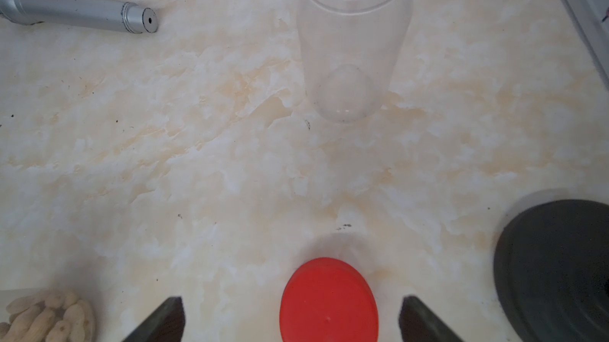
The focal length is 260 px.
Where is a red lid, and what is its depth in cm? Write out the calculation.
Pixel: (328, 315)
Edges: (279, 320), (378, 320)
Size in pixels = 378 - 279 = 99 px
Physical size ≈ 6.5 cm
Depth = focal length * physical size / size in pixels = 260 * 6.5 / 99 = 17.1 cm
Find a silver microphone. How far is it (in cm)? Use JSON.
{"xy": [25, 4], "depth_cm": 32.0}
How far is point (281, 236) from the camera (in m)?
0.219
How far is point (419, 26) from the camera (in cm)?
26.1
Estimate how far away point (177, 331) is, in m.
0.092
